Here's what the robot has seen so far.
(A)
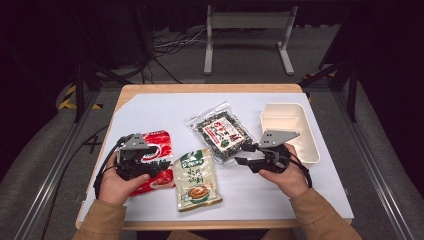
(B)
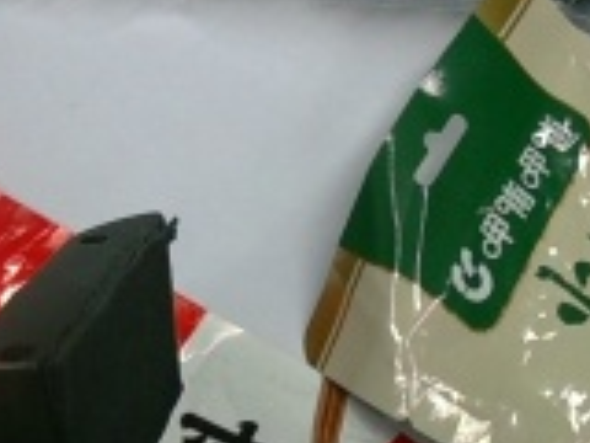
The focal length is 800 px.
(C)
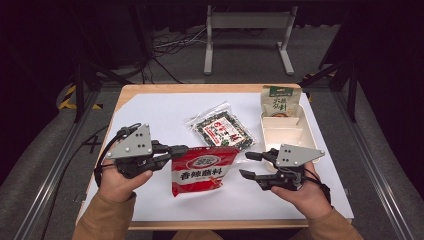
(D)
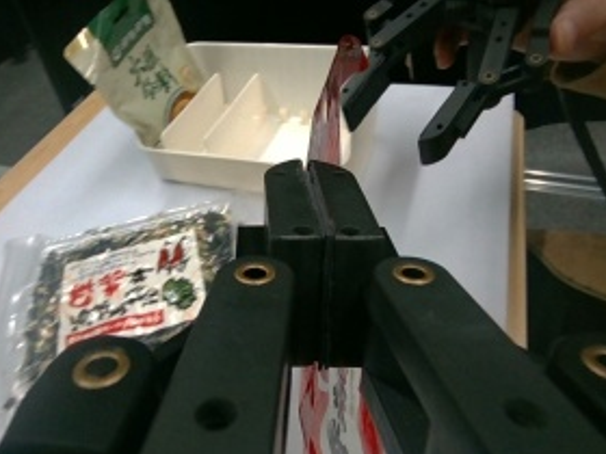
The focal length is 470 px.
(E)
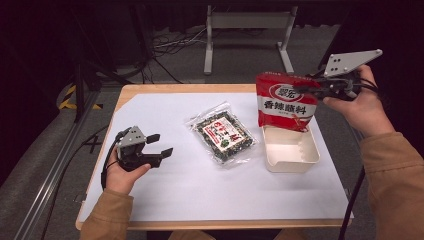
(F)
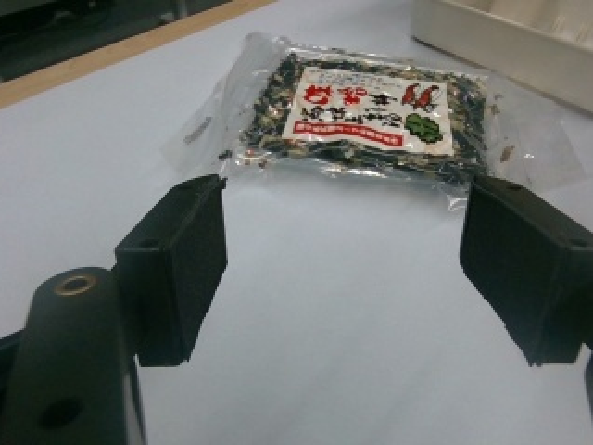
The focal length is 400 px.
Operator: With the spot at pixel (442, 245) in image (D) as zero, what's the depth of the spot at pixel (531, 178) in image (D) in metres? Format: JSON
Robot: {"result_m": 0.99}
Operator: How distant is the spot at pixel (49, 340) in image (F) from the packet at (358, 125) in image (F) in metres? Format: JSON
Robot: {"result_m": 0.25}
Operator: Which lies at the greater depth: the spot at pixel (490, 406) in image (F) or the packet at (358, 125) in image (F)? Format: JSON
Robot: {"result": "packet at (358, 125) in image (F)"}
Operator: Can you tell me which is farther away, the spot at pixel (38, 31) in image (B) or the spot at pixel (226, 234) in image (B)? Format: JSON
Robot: {"result": "spot at pixel (38, 31) in image (B)"}
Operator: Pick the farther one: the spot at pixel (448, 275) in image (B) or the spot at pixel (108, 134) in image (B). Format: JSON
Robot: {"result": "spot at pixel (108, 134) in image (B)"}
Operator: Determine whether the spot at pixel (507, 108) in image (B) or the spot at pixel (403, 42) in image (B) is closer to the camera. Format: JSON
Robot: {"result": "spot at pixel (507, 108) in image (B)"}
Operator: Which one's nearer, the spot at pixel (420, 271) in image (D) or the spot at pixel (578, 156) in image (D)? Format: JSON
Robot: {"result": "spot at pixel (420, 271) in image (D)"}
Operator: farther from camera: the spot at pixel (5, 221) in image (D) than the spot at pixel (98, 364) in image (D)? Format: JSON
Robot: {"result": true}
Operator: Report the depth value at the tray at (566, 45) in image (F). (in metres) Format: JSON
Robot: {"result_m": 0.30}
